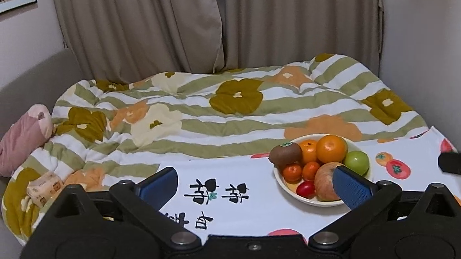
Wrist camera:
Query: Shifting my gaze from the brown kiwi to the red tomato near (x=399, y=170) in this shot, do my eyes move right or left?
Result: right
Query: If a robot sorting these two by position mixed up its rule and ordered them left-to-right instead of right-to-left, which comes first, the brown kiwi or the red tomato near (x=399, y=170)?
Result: the brown kiwi
